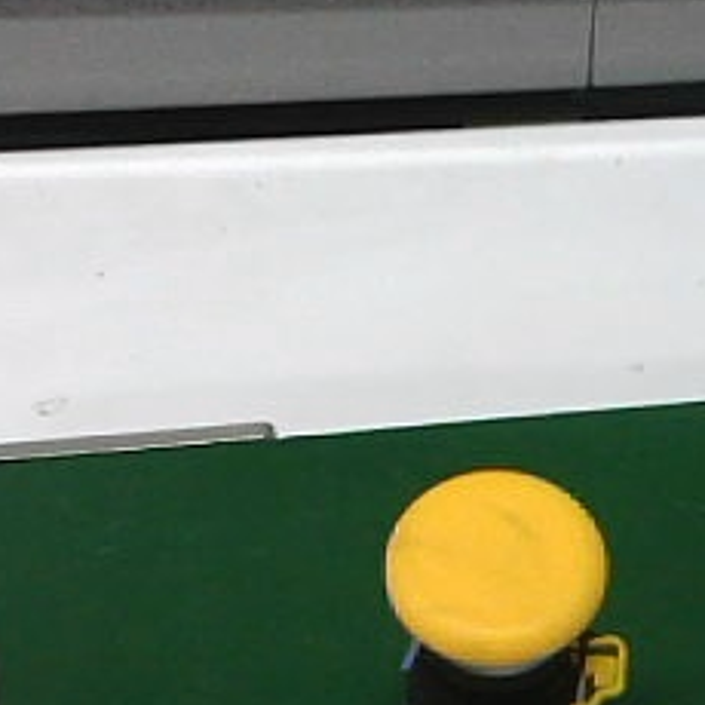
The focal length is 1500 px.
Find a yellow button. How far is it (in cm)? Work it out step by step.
Position in the image: (498, 559)
Edges: (387, 570), (605, 570)
Size in pixels = 605 - 387 = 218 px
Actual size: about 3.6 cm
Depth = focal length * actual size / size in pixels = 1500 * 3.6 / 218 = 24.8 cm
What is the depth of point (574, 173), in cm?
52.9
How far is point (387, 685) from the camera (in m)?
0.32
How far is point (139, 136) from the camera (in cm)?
54.2
